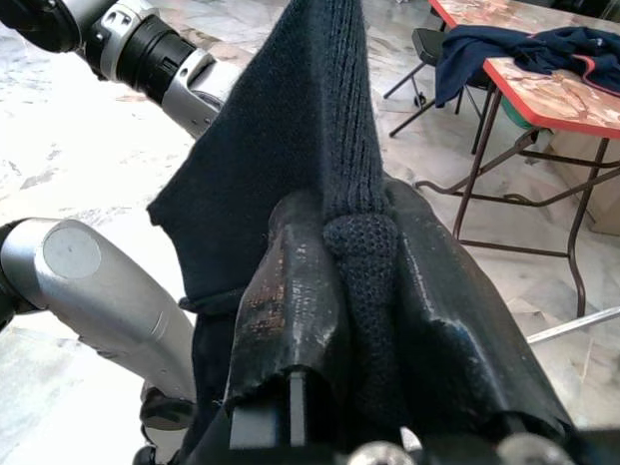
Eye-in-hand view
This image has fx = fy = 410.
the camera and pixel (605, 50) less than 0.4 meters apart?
no

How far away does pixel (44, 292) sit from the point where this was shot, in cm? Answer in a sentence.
Along the camera's viewing axis, pixel (44, 292) is 34.5 centimeters out.

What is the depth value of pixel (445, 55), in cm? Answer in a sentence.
From the viewpoint of this photo, pixel (445, 55) is 92.7 centimeters away.

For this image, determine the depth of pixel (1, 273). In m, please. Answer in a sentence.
From the viewpoint of this photo, pixel (1, 273) is 0.339 meters away.

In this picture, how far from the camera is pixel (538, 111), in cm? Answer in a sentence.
The depth of pixel (538, 111) is 71.5 centimeters.

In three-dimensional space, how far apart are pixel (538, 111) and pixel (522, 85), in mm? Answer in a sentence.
Going straight from pixel (538, 111) to pixel (522, 85) covers 106 millimeters.

